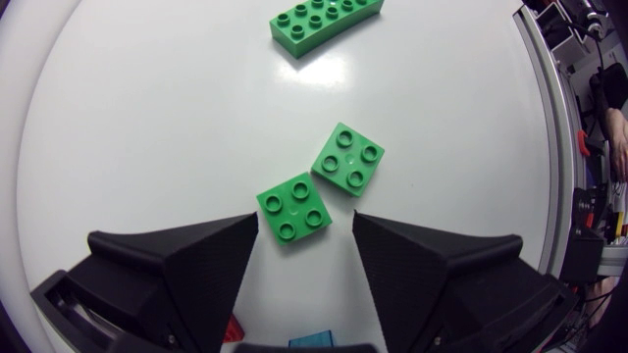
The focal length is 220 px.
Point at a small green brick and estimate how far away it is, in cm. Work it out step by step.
Location: (349, 157)
Edges: (325, 146), (372, 174)
Size in the image = √((372 − 325)² + (174 − 146)²) = 55 px
True size ≈ 3.0 cm
Depth = focal length × true size ÷ size in the image = 220 × 3.0 ÷ 55 = 12.0 cm
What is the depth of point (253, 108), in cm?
14.5
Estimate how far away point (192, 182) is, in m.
0.138
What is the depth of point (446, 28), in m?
0.158
